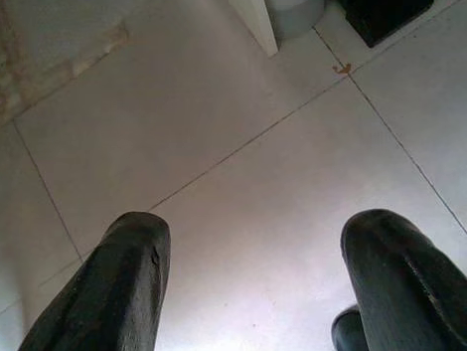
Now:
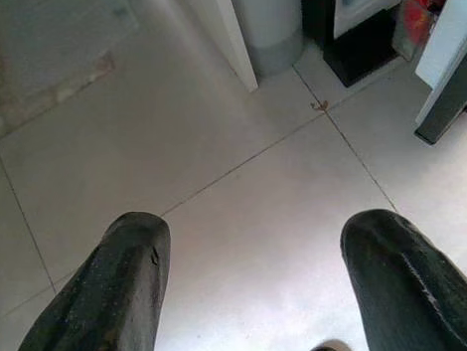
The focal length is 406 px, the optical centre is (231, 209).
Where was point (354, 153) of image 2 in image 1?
[379, 116]
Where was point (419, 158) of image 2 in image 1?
[447, 119]
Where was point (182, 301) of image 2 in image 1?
[208, 270]
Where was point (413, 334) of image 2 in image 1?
on the gripper
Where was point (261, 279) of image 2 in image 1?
[287, 247]
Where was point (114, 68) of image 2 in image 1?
[129, 38]
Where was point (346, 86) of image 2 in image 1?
[369, 46]
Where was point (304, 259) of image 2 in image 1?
[330, 225]
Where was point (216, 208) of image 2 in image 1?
[239, 177]
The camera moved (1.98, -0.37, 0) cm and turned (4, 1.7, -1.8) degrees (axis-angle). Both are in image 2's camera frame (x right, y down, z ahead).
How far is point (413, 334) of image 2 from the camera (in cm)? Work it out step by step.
Match in image 1: it moves with the camera, so can't triangulate
Depth by eye ~ 6.8 cm
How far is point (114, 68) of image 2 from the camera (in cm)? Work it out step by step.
Match in image 1: (129, 38)
Lens distortion: small
Without the rotation = (129, 38) rotated by (-4, -1.7, 1.8) degrees = (124, 66)
Parallax in x = 124 - 114 = 10 px
Pixels from centre = 124 - 231 = -107 px
Depth = (focal length * move right - pixels from centre * move ahead) / parallax = (406 * 1.98 - (-107) * 0) / 10 = (803.88 - 0) / 10 = 803.88 / 10 = 80.4 cm
